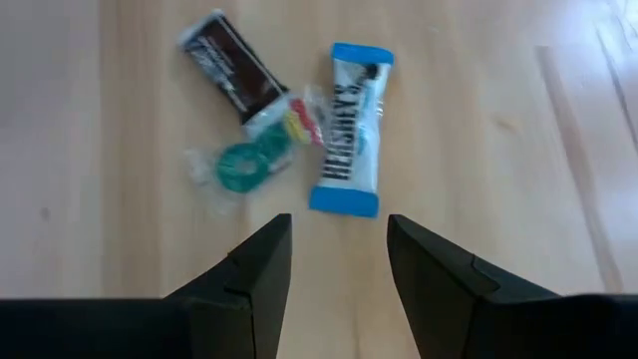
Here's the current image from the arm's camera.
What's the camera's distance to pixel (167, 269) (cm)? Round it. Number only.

15

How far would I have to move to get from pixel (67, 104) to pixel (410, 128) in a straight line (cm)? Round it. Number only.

18

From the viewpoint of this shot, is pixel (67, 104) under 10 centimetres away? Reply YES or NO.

NO

